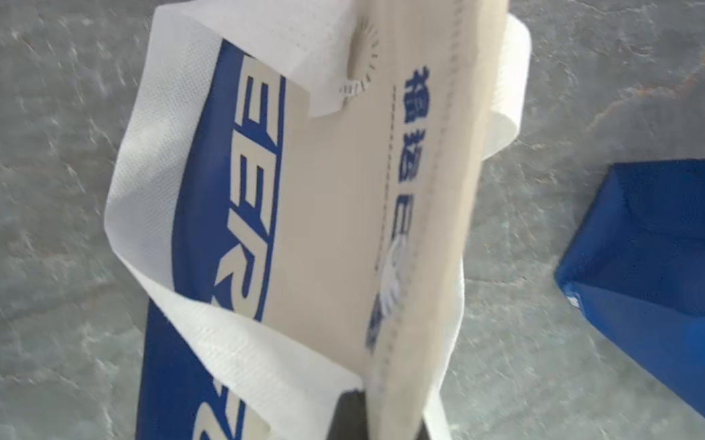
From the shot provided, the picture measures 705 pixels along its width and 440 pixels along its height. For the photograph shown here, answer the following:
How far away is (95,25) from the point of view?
30.4cm

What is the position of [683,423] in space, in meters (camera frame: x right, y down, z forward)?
(0.292, 0.165, 0.415)

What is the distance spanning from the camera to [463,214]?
2.71 inches

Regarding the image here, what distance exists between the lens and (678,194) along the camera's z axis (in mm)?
325

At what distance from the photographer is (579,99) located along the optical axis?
1.274 feet

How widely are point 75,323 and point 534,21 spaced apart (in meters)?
0.412

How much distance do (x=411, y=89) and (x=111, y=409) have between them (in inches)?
12.57

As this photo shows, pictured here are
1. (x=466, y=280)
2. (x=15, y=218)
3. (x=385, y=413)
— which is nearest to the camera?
(x=385, y=413)

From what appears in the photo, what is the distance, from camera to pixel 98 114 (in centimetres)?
30.6

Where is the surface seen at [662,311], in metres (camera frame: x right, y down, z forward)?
(0.191, 0.051, 0.283)

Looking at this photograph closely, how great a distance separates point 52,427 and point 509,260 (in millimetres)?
337

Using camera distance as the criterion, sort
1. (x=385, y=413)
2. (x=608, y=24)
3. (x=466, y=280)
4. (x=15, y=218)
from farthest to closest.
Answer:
(x=608, y=24), (x=466, y=280), (x=15, y=218), (x=385, y=413)

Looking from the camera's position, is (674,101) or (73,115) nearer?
(73,115)

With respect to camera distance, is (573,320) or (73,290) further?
(573,320)

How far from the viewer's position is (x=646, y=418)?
0.406 metres

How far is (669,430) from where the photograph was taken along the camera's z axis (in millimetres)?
412

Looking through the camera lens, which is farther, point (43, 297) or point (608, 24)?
point (608, 24)

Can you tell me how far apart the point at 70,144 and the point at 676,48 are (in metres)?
0.520

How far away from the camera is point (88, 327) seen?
310 millimetres

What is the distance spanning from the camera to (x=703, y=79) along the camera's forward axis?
0.418m

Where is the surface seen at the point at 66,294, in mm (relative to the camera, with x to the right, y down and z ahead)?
(-185, 43, 306)

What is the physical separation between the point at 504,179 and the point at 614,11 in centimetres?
18.9

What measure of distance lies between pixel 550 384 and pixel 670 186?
174 millimetres
